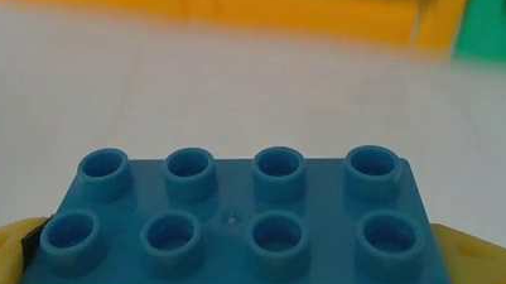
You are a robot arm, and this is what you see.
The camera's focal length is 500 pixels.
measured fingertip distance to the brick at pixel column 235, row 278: 2.2 cm
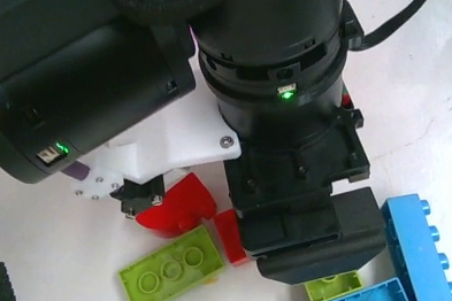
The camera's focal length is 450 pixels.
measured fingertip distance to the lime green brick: 21.2 cm
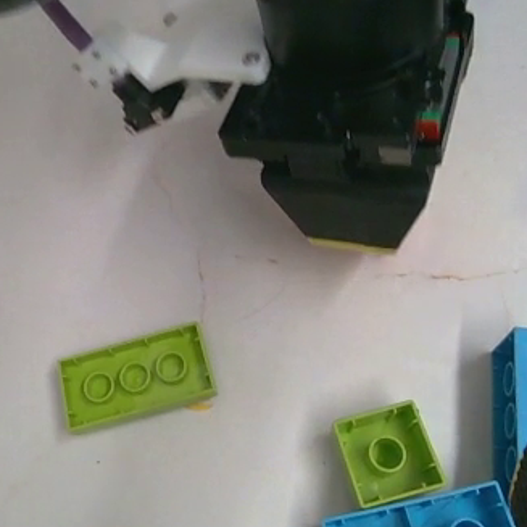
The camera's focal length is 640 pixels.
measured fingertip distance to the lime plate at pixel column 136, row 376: 18.2 cm
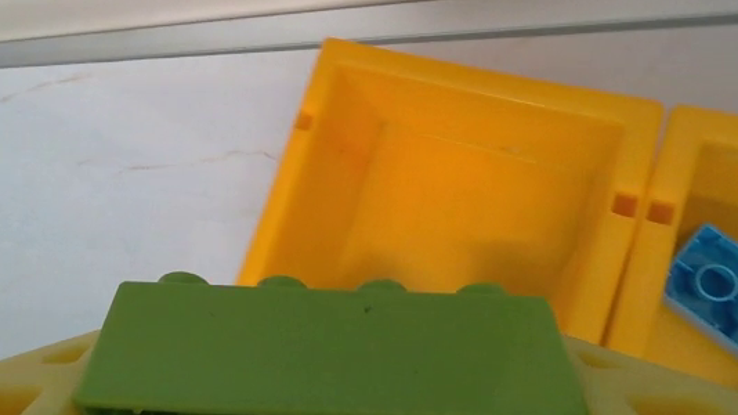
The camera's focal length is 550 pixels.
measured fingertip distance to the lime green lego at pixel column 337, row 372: 3.1 cm
